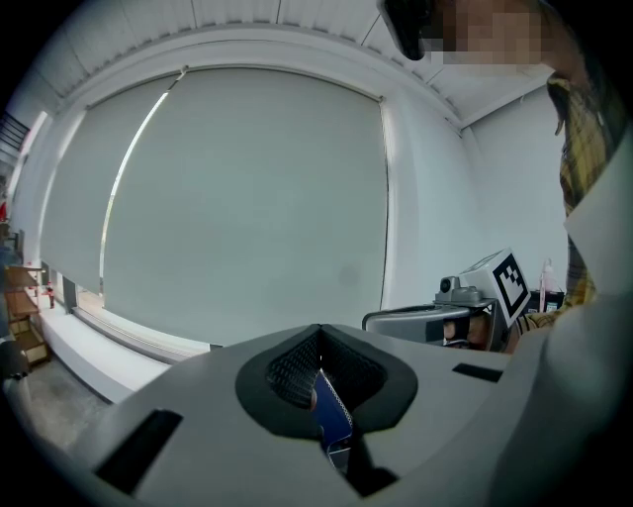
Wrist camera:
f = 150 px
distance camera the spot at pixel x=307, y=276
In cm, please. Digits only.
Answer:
71.3
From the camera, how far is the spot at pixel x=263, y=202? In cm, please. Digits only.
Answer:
67.3
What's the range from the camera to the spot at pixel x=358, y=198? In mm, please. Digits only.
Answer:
807
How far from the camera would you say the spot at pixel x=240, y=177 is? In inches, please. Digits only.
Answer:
25.4
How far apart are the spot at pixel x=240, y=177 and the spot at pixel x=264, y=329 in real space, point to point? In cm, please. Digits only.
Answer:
75.0
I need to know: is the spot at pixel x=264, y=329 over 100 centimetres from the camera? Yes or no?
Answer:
no
